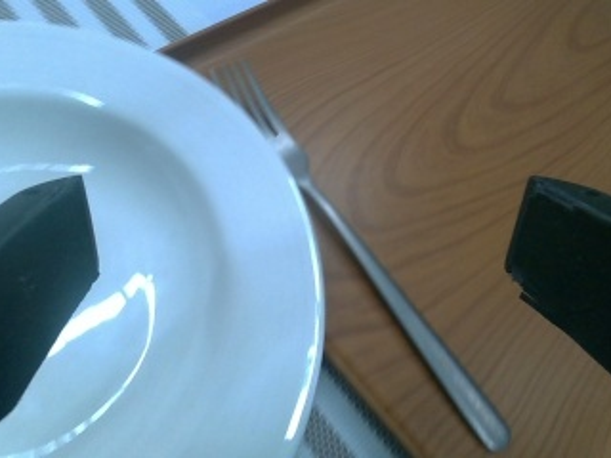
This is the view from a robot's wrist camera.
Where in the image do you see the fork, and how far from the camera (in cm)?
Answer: 367,262, 17.9 centimetres
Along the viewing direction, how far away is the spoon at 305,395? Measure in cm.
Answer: This image doesn't seem to have a spoon in it.
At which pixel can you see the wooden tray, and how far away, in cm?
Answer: 482,115, 23.5 centimetres
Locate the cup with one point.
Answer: The camera can't see the cup from here.
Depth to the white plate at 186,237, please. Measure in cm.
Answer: 15.7 centimetres.
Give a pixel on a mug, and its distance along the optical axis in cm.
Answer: I don't see the mug anywhere in the frame.
